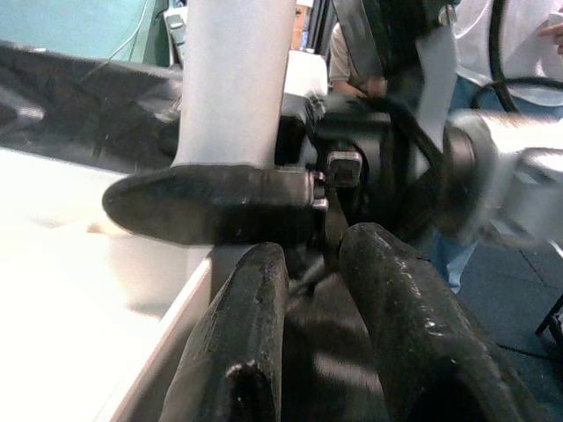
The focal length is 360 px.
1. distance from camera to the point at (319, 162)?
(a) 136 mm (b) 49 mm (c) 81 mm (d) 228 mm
a
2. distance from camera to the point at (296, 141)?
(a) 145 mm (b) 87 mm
a
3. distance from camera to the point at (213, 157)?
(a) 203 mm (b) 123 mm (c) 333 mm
b
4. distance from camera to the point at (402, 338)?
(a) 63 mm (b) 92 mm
a
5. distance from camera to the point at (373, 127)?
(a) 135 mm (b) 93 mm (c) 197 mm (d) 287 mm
a
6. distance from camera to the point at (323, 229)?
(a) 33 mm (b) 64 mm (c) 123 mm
c
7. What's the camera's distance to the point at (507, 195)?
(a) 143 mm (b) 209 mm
a
